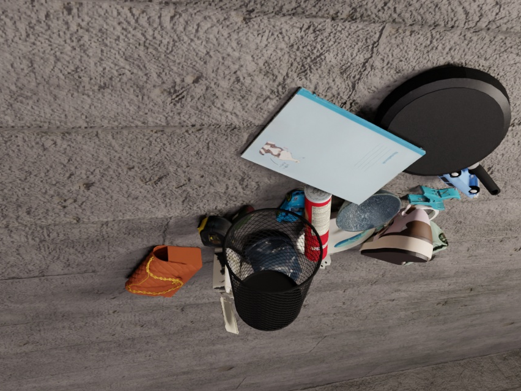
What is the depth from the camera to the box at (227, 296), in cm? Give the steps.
Opposite edges: (215, 248), (232, 333)
Actual size across the line of sight ~ 19.1 cm
Size in the image = sqrt((232 - 215)**2 + (333 - 248)**2) = 87 px
Focal length ~ 560 px
Distance from the camera = focal length * actual size / size in the image = 560 * 19.1 / 87 = 122.9 cm
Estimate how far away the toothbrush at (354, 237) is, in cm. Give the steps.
Opposite edges: (335, 247), (386, 226)
Actual size across the line of sight ~ 12.2 cm
Size in the image = sqrt((386 - 335)**2 + (247 - 226)**2) = 55 px
Distance from the camera = focal length * actual size / size in the image = 560 * 12.2 / 55 = 124.2 cm
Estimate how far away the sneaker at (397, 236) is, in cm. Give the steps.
Opposite edges: (360, 248), (433, 248)
Actual size across the line of sight ~ 16.6 cm
Size in the image = 433 - 360 = 73 px
Distance from the camera = focal length * actual size / size in the image = 560 * 16.6 / 73 = 127.3 cm
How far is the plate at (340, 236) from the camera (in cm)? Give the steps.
Opposite edges: (296, 243), (375, 229)
Actual size across the line of sight ~ 17.9 cm
Size in the image = sqrt((375 - 296)**2 + (243 - 229)**2) = 80 px
Distance from the camera = focal length * actual size / size in the image = 560 * 17.9 / 80 = 125.3 cm
